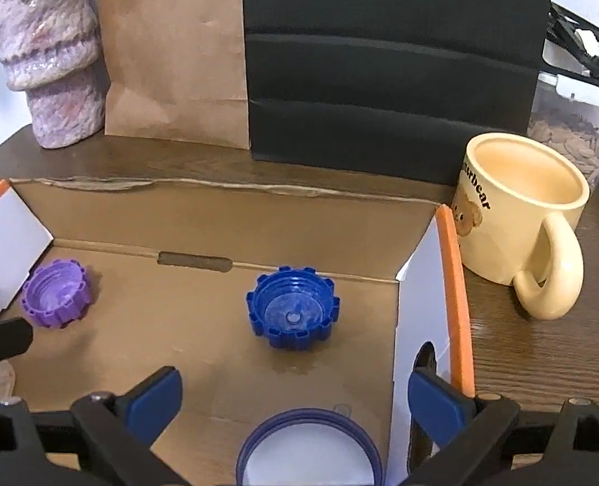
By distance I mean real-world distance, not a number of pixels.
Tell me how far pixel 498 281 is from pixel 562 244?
0.069 metres

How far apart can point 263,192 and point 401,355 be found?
4.98 inches

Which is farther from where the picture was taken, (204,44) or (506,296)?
(204,44)

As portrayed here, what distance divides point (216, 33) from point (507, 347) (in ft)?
1.212

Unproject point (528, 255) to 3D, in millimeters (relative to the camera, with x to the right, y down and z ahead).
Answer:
(151, 6, 247)

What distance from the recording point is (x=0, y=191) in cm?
27.0

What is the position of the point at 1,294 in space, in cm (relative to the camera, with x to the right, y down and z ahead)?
(-22.8, 3.5, 26.0)

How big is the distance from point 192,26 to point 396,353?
355mm

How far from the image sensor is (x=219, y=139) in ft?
1.411

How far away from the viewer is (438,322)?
189mm

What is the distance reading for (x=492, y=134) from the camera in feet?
0.944

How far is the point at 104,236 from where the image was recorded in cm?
30.5

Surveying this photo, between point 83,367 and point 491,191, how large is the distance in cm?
28.0

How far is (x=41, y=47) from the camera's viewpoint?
37.0 cm

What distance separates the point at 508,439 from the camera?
76 millimetres

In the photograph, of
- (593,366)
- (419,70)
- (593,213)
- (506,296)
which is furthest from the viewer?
(593,213)

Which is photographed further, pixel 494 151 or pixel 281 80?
pixel 281 80

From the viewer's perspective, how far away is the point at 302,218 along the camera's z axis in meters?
0.261

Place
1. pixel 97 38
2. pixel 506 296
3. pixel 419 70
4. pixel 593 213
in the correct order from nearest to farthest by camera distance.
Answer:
pixel 506 296 → pixel 419 70 → pixel 593 213 → pixel 97 38

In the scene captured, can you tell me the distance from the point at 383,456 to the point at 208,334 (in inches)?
5.03

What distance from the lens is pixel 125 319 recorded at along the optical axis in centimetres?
25.9

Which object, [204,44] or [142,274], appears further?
[204,44]

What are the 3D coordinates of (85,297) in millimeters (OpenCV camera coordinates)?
(-147, 35, 259)
